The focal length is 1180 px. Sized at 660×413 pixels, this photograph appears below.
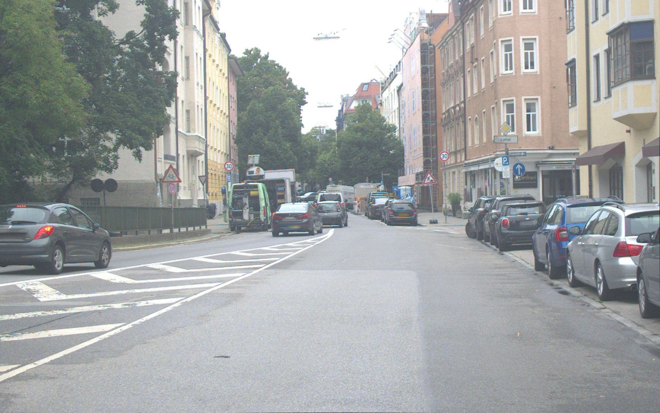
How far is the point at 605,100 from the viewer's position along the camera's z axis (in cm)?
4773

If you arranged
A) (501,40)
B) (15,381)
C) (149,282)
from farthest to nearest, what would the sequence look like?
(501,40)
(149,282)
(15,381)

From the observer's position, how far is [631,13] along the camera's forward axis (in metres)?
39.9

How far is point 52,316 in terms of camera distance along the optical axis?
1522 cm

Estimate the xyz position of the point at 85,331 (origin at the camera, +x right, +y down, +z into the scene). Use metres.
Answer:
(-2.77, 1.46, 13.47)

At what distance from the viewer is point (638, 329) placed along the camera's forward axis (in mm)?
13861

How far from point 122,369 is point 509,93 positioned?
57.9 m

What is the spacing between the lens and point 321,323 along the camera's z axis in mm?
14563

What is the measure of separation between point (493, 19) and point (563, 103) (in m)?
11.8

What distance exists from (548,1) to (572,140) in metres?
7.83

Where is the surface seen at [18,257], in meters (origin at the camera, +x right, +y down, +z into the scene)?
(-6.10, 1.08, 23.21)

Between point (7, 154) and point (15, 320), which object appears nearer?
point (15, 320)

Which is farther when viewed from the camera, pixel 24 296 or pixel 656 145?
pixel 656 145

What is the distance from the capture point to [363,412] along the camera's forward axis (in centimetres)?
841

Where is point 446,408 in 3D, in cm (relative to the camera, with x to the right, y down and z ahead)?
(89, 152, 880)

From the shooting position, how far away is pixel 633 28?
39.3 meters

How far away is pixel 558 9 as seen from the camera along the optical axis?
6597 cm

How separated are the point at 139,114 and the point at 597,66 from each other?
18.7 metres

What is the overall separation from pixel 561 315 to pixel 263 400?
7.59 m

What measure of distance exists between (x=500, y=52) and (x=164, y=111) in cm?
3128

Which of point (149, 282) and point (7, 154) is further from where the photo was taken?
point (7, 154)

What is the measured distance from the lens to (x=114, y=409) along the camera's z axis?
8.44 metres

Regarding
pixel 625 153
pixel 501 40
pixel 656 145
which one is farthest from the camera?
pixel 501 40
